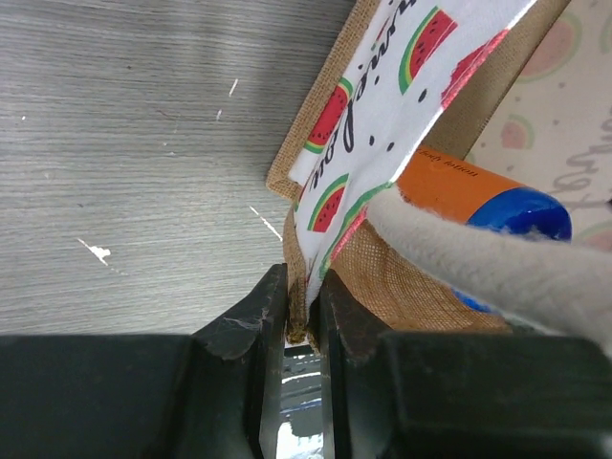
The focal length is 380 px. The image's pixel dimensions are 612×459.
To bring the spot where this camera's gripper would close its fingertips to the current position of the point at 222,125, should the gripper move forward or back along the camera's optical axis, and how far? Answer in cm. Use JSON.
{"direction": "forward", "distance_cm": 7.1}

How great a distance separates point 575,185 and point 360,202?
0.160m

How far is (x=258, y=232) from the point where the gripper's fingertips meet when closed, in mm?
114

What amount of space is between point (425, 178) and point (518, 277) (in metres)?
0.123

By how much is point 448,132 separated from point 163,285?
226 mm

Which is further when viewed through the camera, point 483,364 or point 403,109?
point 403,109

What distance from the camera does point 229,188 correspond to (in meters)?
0.238

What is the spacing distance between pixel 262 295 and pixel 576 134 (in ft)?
0.723

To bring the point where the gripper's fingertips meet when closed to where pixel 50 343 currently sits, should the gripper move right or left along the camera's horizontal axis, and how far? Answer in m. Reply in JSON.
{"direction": "left", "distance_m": 0.021}

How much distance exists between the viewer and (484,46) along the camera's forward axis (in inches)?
4.22

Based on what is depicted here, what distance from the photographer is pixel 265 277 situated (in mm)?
125

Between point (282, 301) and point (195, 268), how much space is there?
0.159 m

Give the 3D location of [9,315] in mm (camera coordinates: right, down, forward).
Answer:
(-182, 51, 226)

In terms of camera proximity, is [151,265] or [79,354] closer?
[79,354]

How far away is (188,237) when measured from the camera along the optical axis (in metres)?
0.242

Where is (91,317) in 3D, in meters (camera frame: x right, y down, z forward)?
(-0.141, 0.057, 0.244)

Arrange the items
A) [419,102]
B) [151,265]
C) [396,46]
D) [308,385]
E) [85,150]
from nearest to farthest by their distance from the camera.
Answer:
1. [419,102]
2. [396,46]
3. [85,150]
4. [151,265]
5. [308,385]

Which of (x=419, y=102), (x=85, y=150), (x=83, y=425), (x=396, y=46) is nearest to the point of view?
(x=83, y=425)

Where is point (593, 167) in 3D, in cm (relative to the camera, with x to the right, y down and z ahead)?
(16.0, -3.5, 20.6)

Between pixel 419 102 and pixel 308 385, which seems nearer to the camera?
pixel 419 102

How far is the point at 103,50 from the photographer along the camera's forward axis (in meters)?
0.187

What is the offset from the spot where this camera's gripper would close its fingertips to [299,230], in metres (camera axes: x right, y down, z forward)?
(-0.001, -0.017, 0.027)

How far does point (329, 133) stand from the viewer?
0.223 meters

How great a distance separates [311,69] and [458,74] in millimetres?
131

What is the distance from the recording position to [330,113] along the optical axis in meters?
0.226

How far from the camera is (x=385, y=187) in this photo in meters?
0.117

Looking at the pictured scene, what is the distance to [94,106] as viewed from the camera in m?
0.196
